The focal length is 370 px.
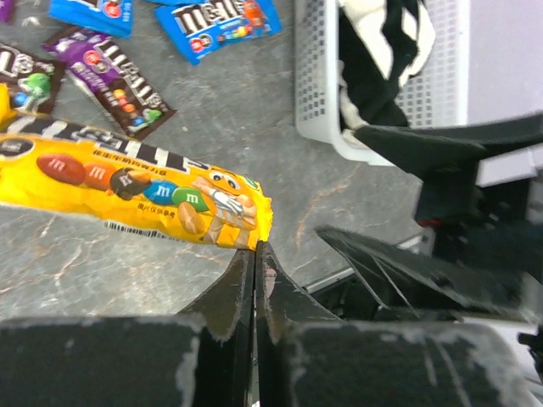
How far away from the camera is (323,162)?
1.663 feet

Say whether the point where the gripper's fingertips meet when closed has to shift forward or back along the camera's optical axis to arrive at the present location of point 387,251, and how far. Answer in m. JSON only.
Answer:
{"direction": "forward", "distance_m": 0.080}

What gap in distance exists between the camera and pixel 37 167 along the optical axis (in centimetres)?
12.4

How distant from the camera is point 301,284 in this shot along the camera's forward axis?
0.493m

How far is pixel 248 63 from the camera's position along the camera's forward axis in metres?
0.429

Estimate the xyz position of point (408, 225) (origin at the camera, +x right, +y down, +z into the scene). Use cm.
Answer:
(23.1, 3.8, 62.6)

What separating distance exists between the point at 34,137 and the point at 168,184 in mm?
51

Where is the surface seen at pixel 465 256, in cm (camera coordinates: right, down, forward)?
(12.6, 3.4, 24.1)

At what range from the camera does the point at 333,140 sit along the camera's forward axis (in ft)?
1.221

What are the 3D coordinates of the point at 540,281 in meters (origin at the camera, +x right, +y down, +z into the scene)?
(0.141, 0.041, 0.195)

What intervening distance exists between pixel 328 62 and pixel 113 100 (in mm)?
209

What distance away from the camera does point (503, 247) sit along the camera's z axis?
0.730 feet

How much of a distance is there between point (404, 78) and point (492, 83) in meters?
0.243

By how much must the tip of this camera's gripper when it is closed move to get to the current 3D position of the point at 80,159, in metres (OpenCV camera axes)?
(-0.064, -0.035, -0.017)

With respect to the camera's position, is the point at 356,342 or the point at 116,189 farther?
the point at 116,189

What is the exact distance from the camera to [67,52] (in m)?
0.301

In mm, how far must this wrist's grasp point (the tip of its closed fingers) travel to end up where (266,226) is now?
14

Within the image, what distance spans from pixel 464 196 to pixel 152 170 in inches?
8.42

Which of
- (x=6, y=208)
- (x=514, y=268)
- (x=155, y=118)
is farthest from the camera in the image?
(x=155, y=118)

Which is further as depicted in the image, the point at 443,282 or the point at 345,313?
the point at 345,313

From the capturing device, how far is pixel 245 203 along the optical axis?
0.156 metres

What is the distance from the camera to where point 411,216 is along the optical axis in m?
0.629

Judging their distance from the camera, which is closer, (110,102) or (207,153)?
(110,102)

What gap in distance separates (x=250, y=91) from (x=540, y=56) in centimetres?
44.4

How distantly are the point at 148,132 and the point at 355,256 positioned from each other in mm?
228

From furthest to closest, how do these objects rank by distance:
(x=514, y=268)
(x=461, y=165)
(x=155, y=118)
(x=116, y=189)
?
(x=155, y=118), (x=461, y=165), (x=514, y=268), (x=116, y=189)

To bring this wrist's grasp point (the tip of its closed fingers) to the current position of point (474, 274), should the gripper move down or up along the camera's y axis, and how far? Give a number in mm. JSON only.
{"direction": "down", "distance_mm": 21}
